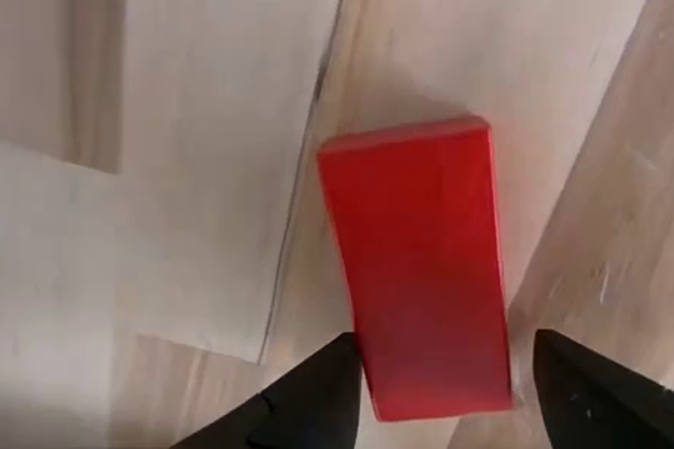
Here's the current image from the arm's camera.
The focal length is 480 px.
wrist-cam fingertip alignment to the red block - 0 in left / 1 in up.
